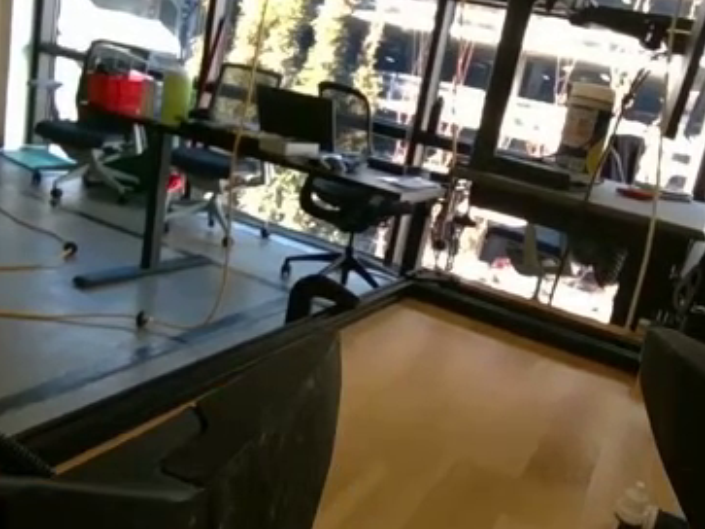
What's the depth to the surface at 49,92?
396.8 cm.
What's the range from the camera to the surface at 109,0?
369.8 cm.
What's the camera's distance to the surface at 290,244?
362.1 cm.
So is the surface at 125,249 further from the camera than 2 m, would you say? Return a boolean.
True
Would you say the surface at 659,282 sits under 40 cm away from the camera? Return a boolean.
False
